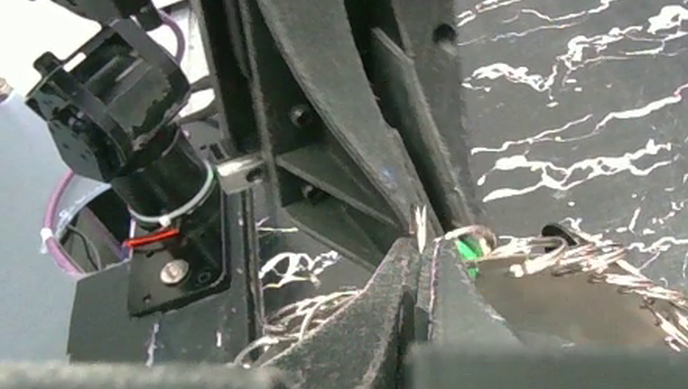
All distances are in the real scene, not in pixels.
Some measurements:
The spot at column 189, row 248 and the spot at column 117, row 254: distance?

roughly 3in

How far is the spot at column 374, row 333 from the spot at column 561, row 25?

roughly 20in

What distance separates the spot at column 631, row 129 from the spot at column 511, row 137?

roughly 3in

